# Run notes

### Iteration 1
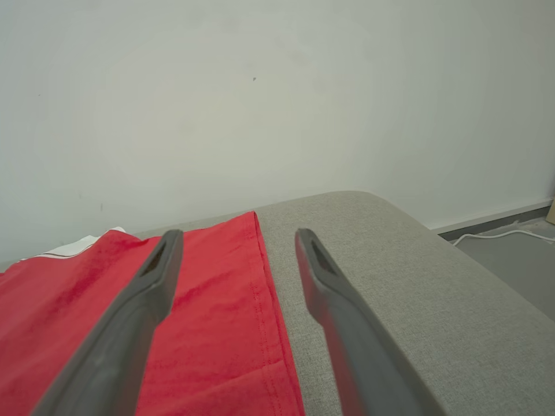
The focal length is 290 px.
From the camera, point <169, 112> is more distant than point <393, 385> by 48.0 cm.

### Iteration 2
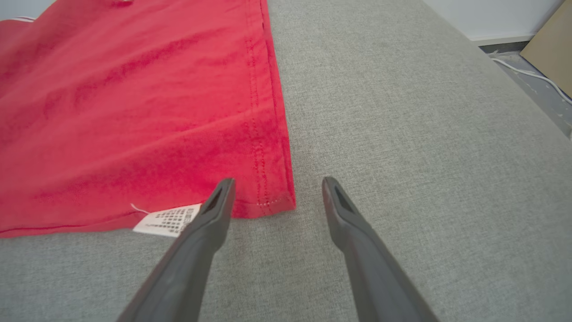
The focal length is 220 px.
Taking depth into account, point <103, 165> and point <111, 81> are 8.6 cm apart.
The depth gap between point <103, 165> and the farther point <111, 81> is 4.1 cm.
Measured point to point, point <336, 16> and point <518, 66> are 93.9 cm apart.

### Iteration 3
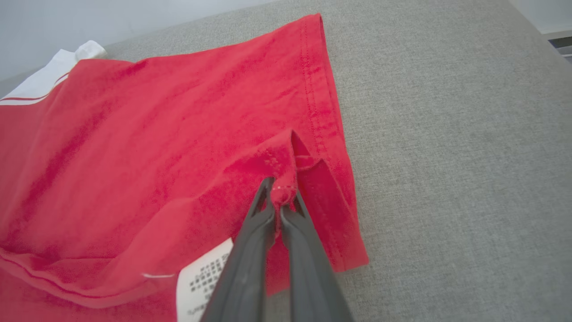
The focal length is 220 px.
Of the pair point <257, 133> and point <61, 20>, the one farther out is point <61, 20>.
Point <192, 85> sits 19.5 cm from the camera.
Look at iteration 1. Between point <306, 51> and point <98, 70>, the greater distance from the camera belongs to point <306, 51>.
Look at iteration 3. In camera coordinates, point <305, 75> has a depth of 17.9 cm.
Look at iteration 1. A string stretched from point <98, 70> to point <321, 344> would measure 55.7 cm.
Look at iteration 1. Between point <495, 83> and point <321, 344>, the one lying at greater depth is point <495, 83>.
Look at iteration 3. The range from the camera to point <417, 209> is 13.2 cm.
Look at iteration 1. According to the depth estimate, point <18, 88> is 44.3 cm from the camera.
